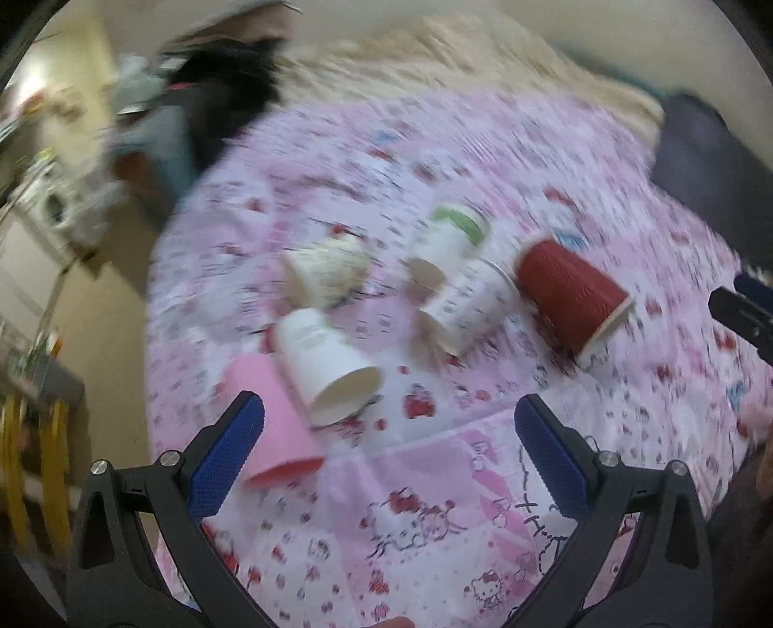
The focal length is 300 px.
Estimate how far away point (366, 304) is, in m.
0.305
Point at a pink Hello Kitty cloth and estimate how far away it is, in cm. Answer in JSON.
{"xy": [428, 515], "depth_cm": 19.5}
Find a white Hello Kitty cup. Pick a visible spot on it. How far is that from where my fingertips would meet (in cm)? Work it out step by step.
Where the fingertips would meet: pixel (387, 387), depth: about 13.1 cm
White Hello Kitty cup: pixel (479, 297), depth: about 23.7 cm
Forward = object depth - fingertip depth = 23.7 - 13.1 = 10.6 cm
Right of the fingertips: about 7.5 cm
Down from the fingertips: about -4.5 cm
Distance = sqrt(forward^2 + right^2 + down^2) = sqrt(10.6^2 + 7.5^2 + (-4.5)^2) = 13.7 cm
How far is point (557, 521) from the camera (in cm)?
16.8
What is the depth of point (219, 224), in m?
0.348
